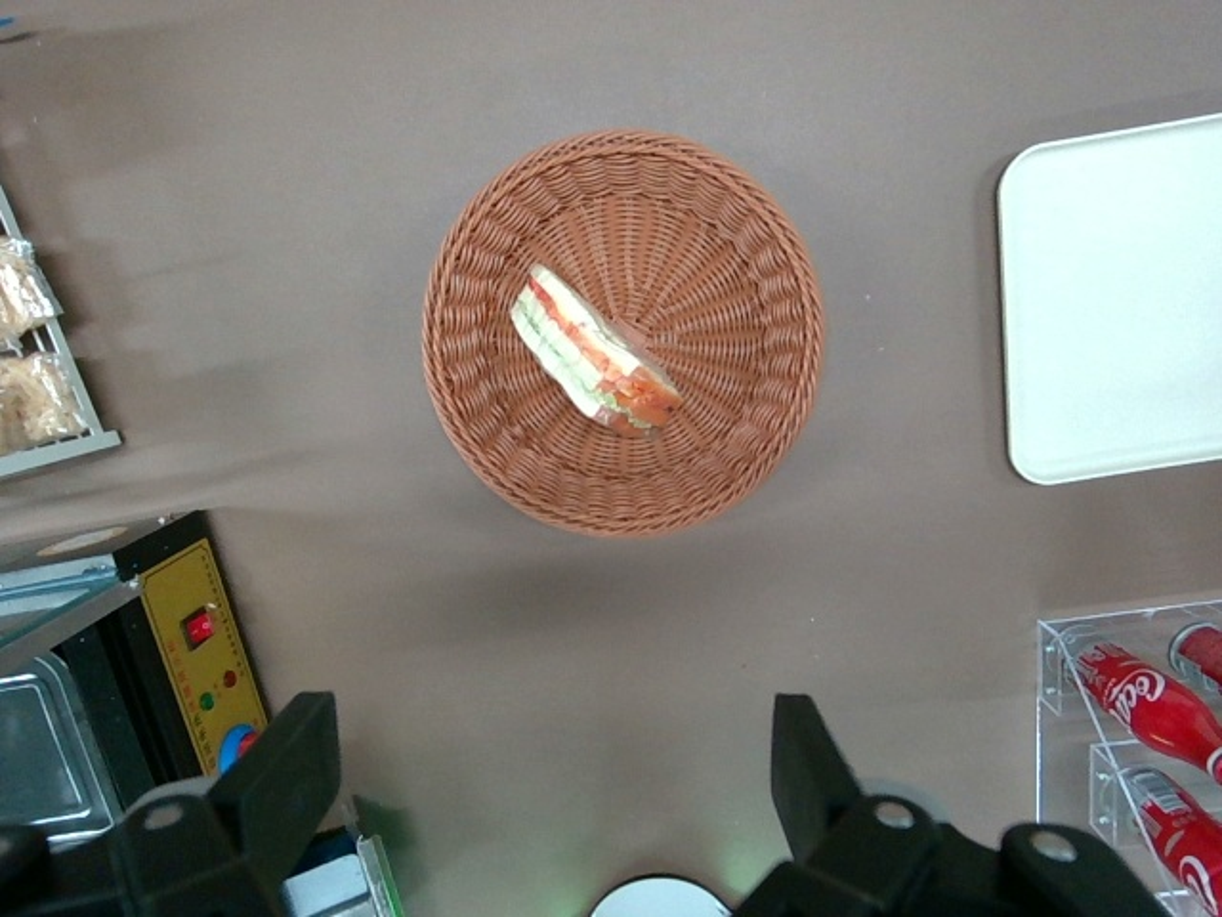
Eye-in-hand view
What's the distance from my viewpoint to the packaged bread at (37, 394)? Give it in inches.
About 22.9 inches.
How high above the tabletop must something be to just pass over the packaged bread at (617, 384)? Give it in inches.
Its top is 5.0 inches up.
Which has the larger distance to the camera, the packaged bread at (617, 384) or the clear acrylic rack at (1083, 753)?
The clear acrylic rack, it's more distant.
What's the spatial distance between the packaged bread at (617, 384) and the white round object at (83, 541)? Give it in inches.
It's about 18.0 inches.
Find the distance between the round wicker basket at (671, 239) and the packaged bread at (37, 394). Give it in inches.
About 20.2 inches.
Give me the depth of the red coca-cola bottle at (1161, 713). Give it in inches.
The depth is 21.5 inches.
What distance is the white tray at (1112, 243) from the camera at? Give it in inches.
Around 22.5 inches.
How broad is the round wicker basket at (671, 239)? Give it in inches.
Close to 11.4 inches.
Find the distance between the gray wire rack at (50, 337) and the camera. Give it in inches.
Its depth is about 22.9 inches.
